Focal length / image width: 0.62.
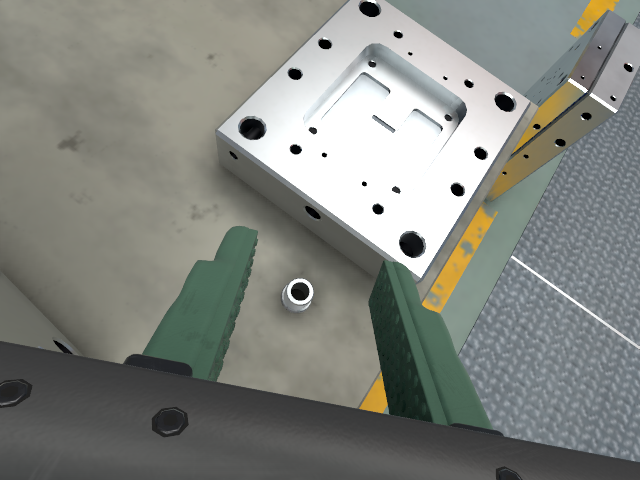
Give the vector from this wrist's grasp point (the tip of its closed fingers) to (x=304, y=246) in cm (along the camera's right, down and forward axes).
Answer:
(-1.7, -0.3, 32.2)

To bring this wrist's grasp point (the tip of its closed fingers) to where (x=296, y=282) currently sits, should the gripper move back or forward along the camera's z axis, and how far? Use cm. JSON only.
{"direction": "forward", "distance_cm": 27.0}

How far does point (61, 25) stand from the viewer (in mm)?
511

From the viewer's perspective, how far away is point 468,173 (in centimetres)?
46.2

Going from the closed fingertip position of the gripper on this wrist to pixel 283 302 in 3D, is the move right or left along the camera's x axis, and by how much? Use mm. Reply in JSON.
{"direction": "left", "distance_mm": 38}

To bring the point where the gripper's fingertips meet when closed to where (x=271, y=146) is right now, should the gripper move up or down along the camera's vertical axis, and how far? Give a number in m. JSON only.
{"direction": "up", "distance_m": 0.110}

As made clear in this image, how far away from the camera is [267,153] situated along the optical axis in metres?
0.43

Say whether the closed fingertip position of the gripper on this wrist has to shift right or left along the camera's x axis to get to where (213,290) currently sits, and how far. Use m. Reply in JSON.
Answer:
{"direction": "left", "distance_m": 0.026}

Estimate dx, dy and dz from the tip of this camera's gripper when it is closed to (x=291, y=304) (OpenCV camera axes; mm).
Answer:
(-28, 57, 270)

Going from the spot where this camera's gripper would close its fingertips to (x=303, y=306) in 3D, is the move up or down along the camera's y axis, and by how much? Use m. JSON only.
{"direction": "down", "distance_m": 0.060}

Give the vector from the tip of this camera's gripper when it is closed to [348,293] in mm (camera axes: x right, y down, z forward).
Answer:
(35, 51, 313)

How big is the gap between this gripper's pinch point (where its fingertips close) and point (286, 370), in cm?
30.4

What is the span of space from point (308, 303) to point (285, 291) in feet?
0.09

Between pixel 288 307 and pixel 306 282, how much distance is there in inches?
1.54

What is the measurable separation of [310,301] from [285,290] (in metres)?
0.03

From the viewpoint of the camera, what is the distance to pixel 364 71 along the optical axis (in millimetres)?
509

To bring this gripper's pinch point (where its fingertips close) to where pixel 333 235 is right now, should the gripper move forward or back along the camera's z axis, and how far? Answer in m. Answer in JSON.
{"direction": "forward", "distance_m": 0.297}

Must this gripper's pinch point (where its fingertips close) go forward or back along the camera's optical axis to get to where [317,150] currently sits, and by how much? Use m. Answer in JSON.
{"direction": "forward", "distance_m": 0.285}

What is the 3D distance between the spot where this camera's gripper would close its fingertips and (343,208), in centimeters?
27.3

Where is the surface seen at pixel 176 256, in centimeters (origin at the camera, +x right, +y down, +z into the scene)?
(-15.8, 1.8, 44.4)
